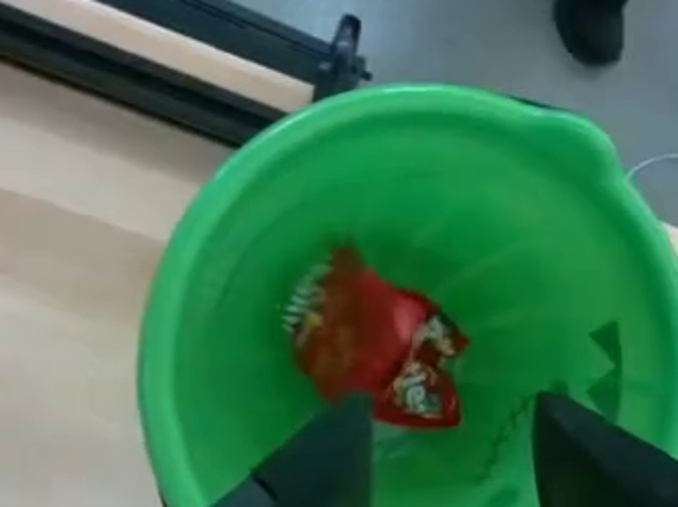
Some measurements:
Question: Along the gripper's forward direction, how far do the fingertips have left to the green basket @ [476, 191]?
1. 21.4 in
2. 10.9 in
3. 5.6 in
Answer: 3

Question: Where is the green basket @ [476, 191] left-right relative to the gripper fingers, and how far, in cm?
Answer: right: 1.4 cm

